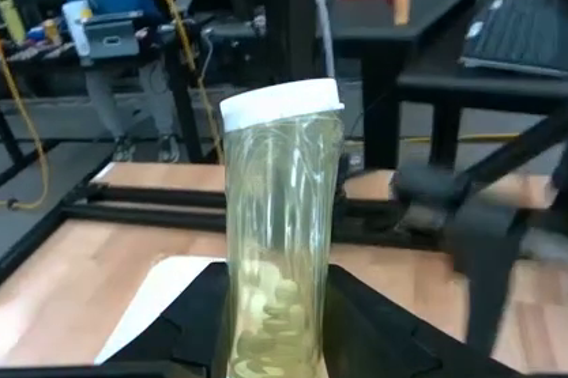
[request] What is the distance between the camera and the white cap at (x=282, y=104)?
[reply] About 0.091 m
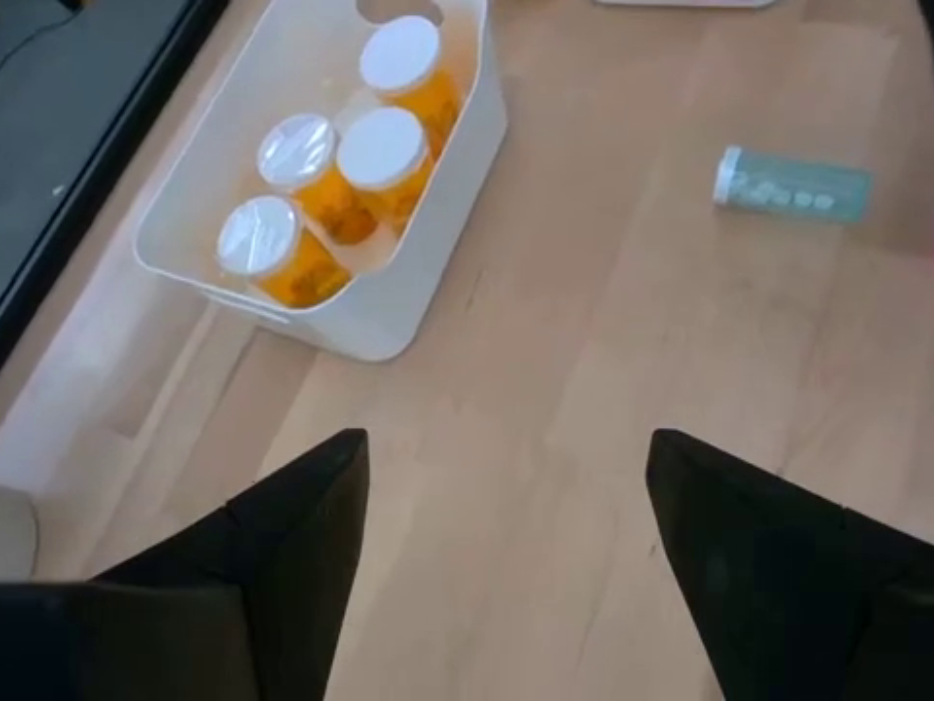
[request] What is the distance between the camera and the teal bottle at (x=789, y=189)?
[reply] About 0.296 m
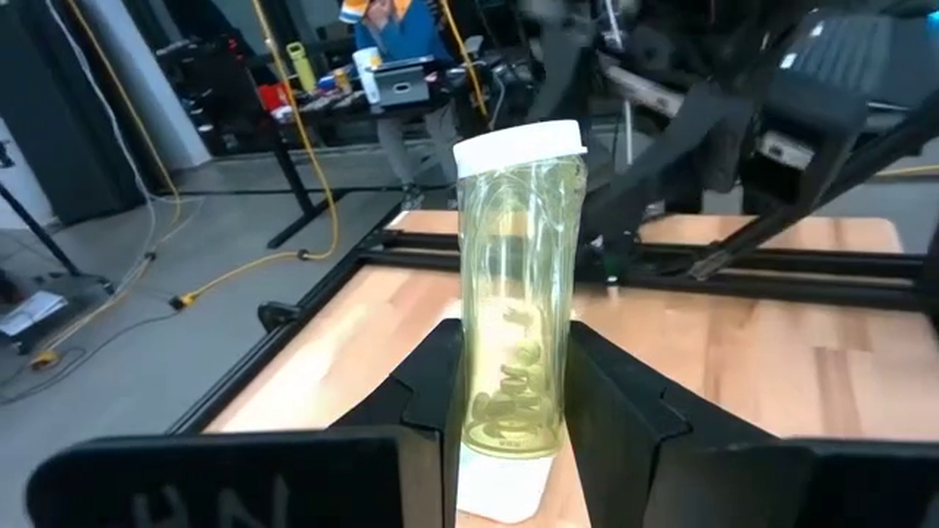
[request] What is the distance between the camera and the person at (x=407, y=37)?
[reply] About 2.512 m
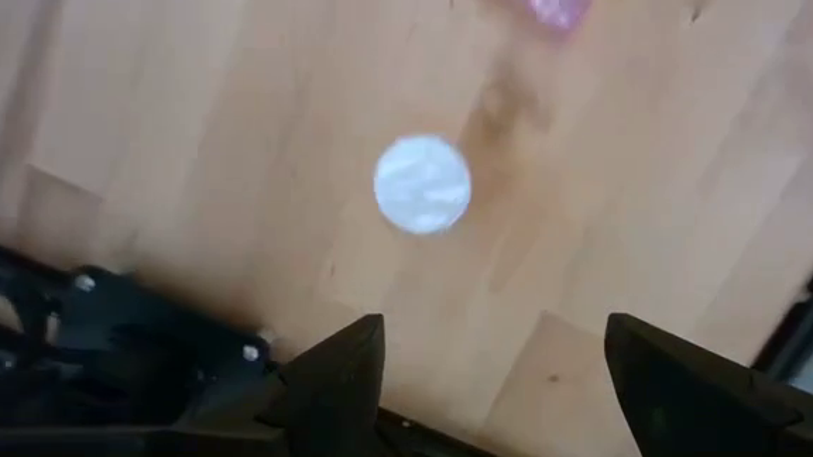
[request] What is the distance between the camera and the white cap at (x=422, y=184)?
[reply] About 0.210 m
